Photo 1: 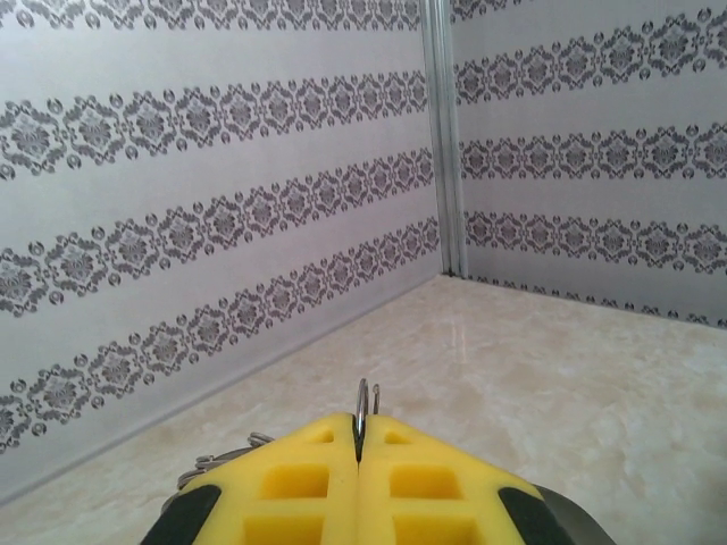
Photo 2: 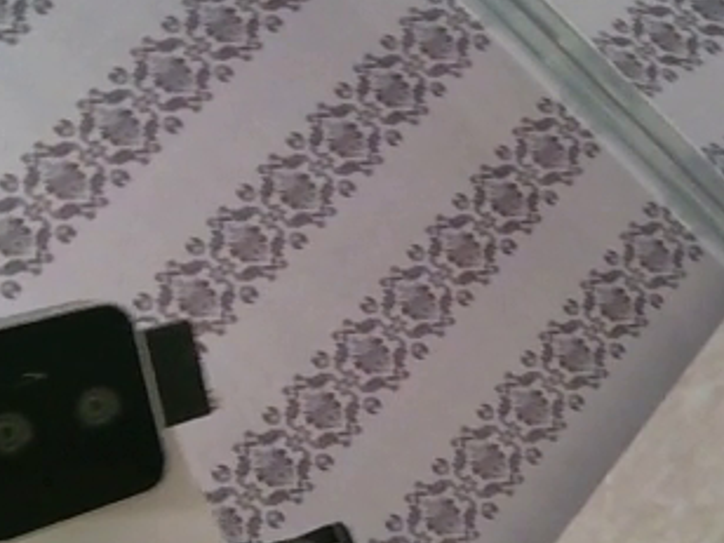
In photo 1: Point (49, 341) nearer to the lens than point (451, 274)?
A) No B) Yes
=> B)
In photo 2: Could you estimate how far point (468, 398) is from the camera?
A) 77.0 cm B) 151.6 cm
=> A)
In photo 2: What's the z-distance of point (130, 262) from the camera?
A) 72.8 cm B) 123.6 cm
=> A)
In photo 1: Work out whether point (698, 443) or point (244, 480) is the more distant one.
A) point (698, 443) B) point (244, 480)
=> A)
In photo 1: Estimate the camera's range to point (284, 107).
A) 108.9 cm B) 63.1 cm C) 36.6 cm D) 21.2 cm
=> B)
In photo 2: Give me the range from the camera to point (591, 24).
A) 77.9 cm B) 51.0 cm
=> A)
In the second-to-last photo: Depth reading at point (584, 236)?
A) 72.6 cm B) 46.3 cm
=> A)
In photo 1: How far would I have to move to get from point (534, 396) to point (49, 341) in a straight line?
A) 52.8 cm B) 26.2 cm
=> A)
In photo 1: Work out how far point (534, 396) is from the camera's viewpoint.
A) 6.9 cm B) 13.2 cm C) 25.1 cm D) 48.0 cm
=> D)
